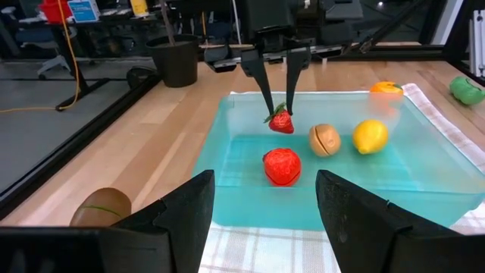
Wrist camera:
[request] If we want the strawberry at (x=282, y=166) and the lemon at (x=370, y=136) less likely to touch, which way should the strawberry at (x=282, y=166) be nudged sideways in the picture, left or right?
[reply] left
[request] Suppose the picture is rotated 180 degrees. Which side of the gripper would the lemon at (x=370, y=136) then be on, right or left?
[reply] left
